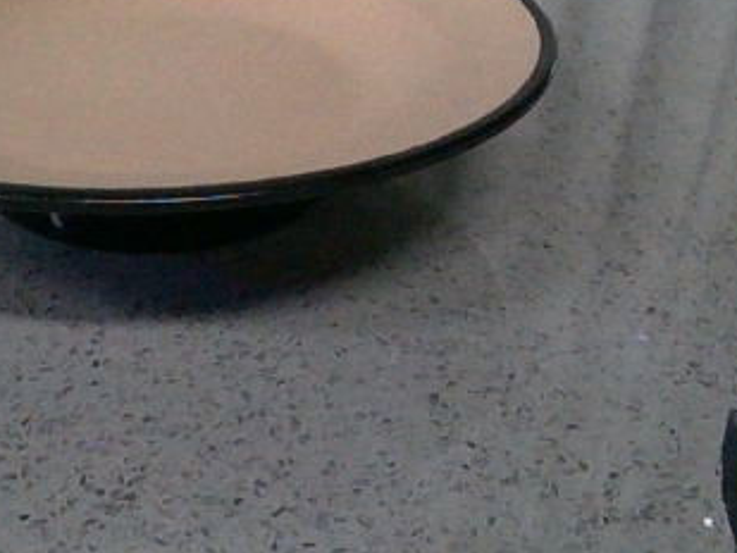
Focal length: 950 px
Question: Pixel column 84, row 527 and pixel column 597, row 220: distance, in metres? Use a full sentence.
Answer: The estimated distance from pixel column 597, row 220 to pixel column 84, row 527 is 0.171 m.

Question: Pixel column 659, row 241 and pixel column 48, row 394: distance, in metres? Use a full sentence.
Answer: The estimated distance from pixel column 48, row 394 to pixel column 659, row 241 is 0.168 m.

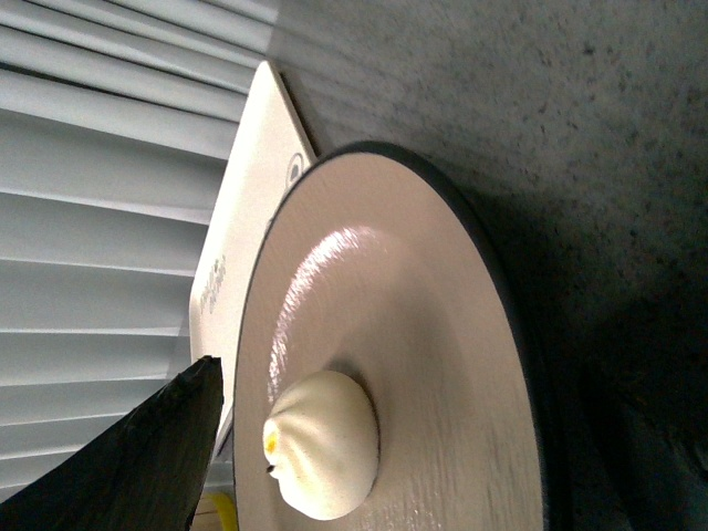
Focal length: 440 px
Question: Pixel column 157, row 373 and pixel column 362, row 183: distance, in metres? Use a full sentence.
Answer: The estimated distance from pixel column 362, row 183 to pixel column 157, row 373 is 0.870 m.

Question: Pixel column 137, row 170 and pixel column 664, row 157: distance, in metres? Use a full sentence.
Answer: The estimated distance from pixel column 664, row 157 to pixel column 137, row 170 is 0.608 m.

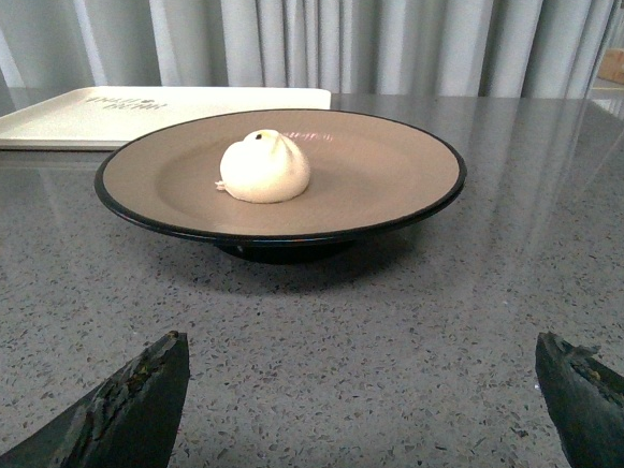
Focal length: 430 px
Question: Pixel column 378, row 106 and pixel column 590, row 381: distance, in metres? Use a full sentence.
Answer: The estimated distance from pixel column 590, row 381 to pixel column 378, row 106 is 0.583 m.

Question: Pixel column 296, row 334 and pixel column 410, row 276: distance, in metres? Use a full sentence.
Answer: The estimated distance from pixel column 410, row 276 to pixel column 296, row 334 is 0.078 m.

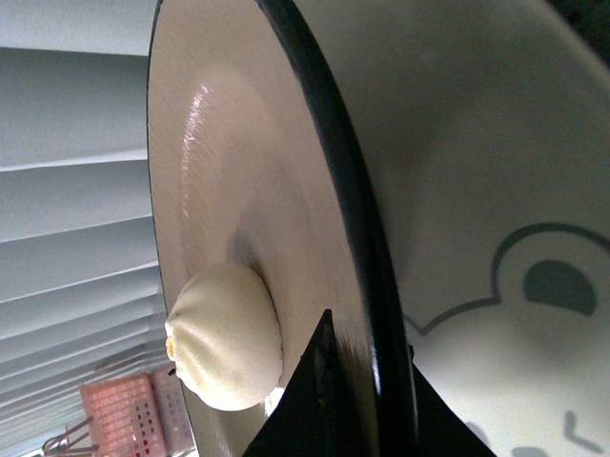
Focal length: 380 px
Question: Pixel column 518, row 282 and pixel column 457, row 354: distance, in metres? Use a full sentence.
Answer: The estimated distance from pixel column 457, row 354 to pixel column 518, row 282 is 0.034 m.

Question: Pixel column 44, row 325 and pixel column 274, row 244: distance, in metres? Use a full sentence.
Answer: The estimated distance from pixel column 274, row 244 to pixel column 44, row 325 is 0.656 m.

